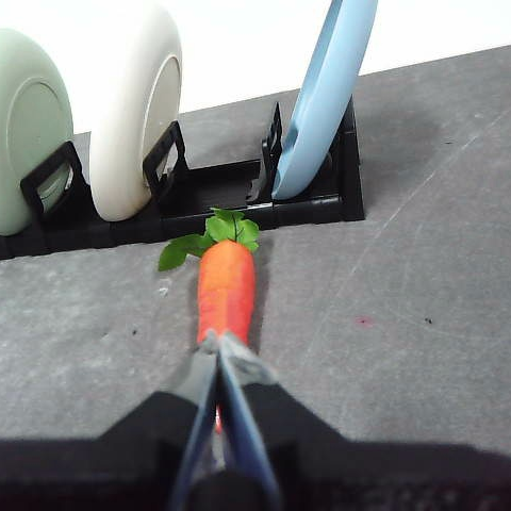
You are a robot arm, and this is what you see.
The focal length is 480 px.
Looking through the wrist camera, do I go up or down to face the plate located at (11, 119) head-on? Tell me briefly.
Camera frame says up.
Whether the plate located at (11, 119) is to the gripper's right. Answer yes or no.
no
Project the fingertip-to-carrot located at (226, 287) vector onto the approach axis: how long is it? Tell me briefly.
Something like 16.7 cm.
